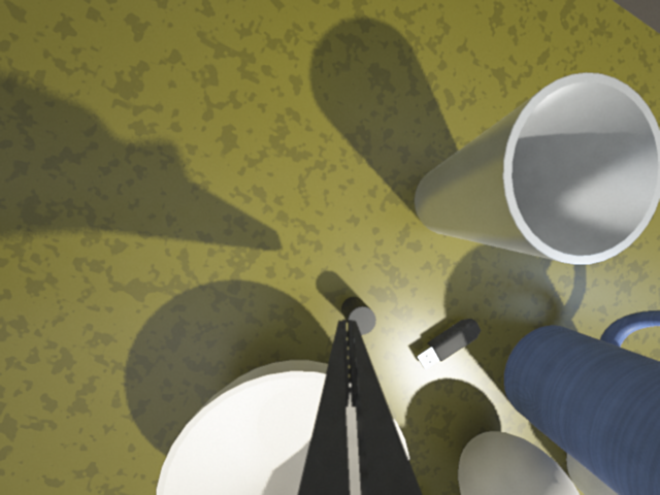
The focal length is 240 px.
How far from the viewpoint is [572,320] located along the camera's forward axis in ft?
0.64

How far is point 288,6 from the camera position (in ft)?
0.50

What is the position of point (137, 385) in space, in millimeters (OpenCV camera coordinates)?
(-122, 87, 154)

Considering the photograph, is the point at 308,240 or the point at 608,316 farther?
the point at 608,316

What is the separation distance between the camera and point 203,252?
0.506 feet

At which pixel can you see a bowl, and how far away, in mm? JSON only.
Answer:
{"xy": [255, 435], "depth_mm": 162}

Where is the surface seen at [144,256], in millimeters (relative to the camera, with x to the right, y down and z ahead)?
(-114, 5, 150)

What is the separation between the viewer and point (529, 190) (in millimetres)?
138

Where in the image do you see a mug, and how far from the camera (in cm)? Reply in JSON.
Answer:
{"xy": [593, 399], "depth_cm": 13.6}

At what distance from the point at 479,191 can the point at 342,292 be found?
4.00 inches

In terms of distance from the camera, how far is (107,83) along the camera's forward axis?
0.14 m

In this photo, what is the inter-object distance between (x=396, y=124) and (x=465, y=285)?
12.5cm

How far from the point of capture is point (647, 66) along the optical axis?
18.7 centimetres

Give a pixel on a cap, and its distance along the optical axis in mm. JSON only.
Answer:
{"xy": [359, 314], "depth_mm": 145}

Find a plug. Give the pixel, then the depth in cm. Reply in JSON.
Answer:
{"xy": [449, 342], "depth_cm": 17.0}

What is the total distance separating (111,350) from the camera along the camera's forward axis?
151 millimetres

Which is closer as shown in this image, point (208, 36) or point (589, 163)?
point (589, 163)

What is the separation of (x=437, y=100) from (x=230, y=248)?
172 mm

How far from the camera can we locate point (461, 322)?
17.6 centimetres

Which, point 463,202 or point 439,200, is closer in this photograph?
point 463,202

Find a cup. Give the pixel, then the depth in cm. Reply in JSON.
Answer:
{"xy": [557, 175], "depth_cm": 12.4}

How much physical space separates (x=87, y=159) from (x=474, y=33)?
26.2 cm
